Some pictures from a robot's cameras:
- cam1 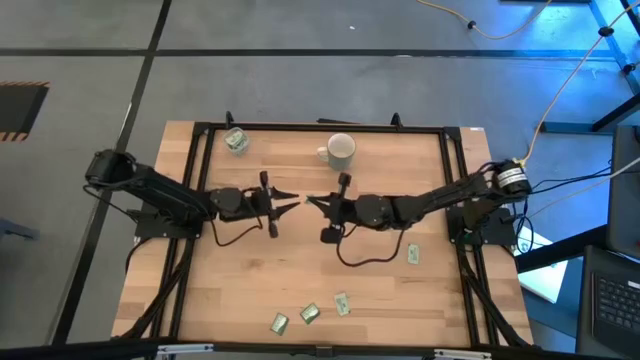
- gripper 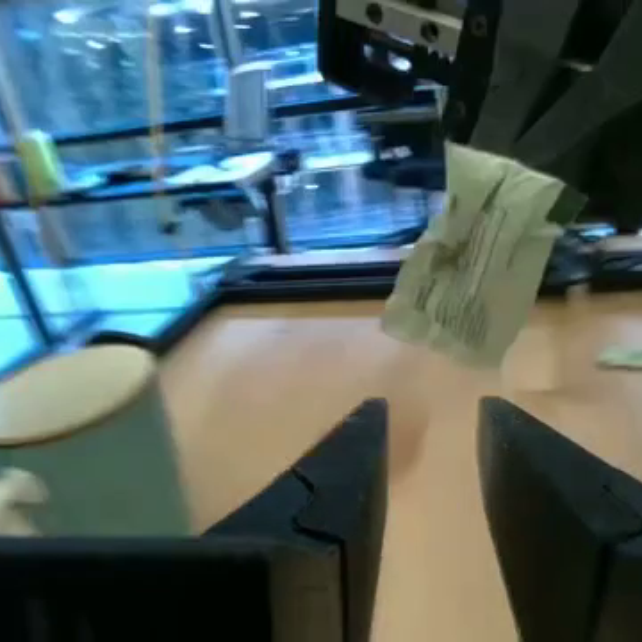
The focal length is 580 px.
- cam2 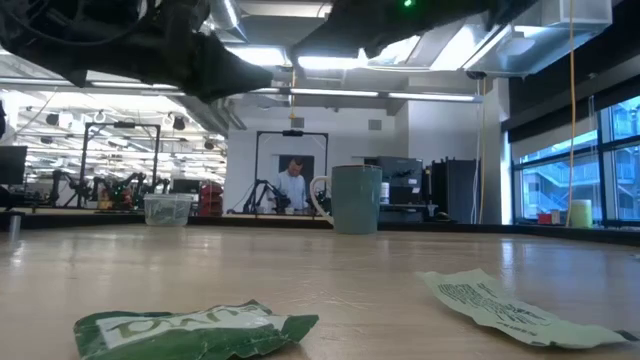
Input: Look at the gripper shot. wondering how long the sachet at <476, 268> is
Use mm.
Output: about 49 mm
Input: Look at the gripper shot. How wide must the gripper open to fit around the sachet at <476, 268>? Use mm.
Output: about 29 mm
